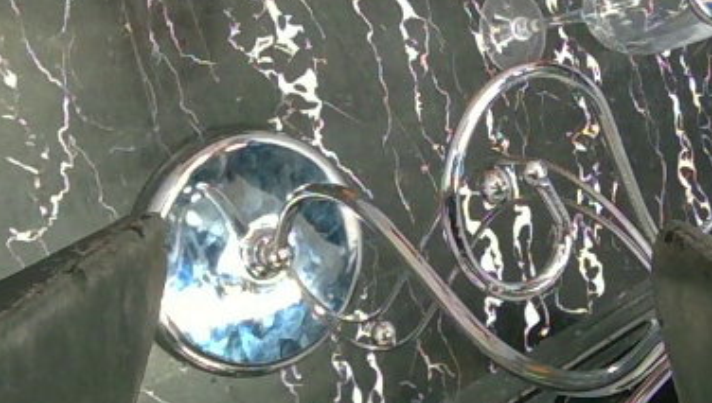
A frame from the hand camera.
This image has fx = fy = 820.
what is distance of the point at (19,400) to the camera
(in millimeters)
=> about 101 millimeters
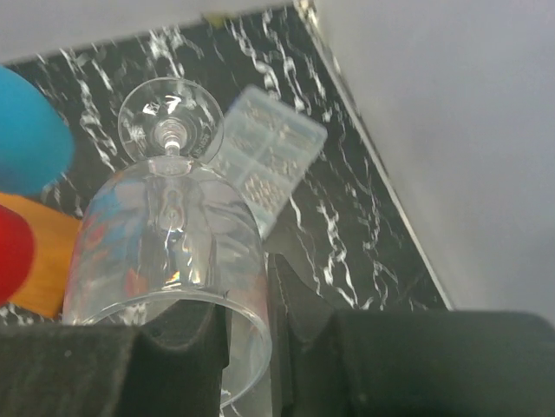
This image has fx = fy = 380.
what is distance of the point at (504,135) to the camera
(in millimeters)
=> about 401 millimeters
